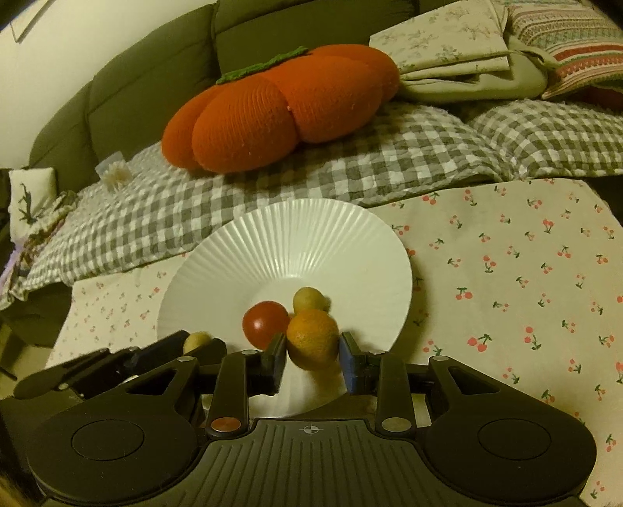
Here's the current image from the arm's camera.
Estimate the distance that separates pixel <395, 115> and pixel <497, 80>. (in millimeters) ~184 mm
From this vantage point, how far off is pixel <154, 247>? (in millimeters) ~352 mm
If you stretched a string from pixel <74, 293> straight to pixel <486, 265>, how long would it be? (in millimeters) ~581 mm
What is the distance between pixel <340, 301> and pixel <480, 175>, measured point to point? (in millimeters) ~200 mm
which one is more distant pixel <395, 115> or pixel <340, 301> Pixel <395, 115>
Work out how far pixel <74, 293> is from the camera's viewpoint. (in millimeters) ~376 mm
